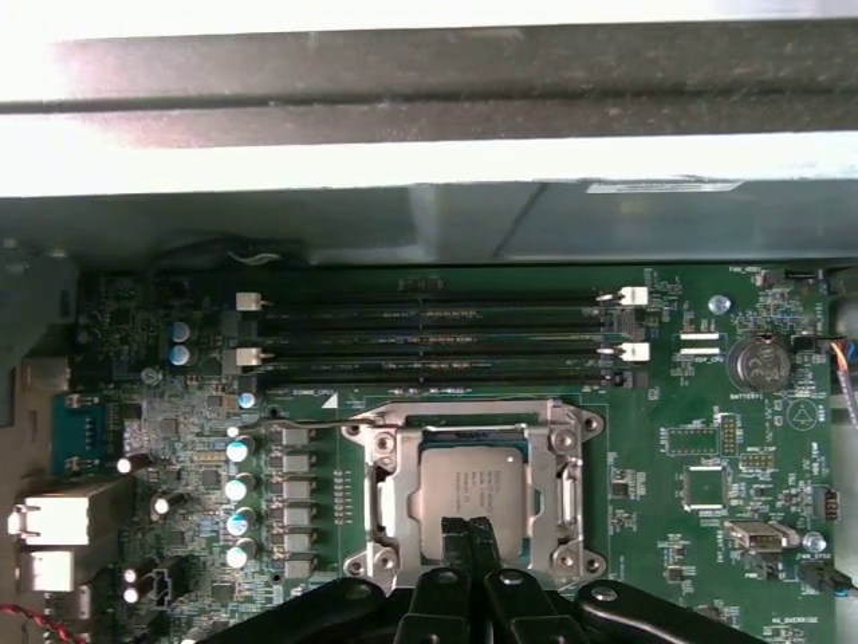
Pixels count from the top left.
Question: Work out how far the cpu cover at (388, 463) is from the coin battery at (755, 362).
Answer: 148 millimeters

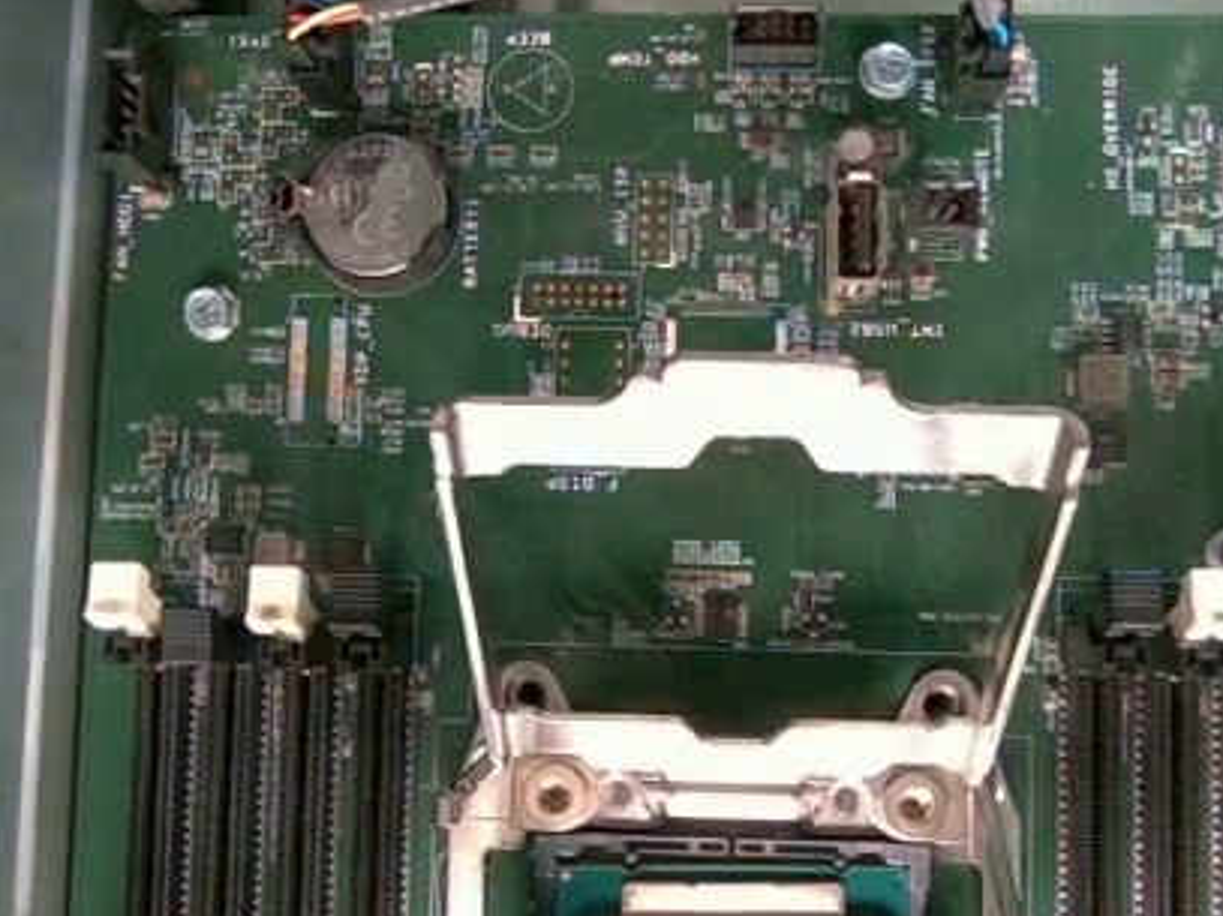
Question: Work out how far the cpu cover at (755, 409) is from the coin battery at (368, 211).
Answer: 80 millimeters

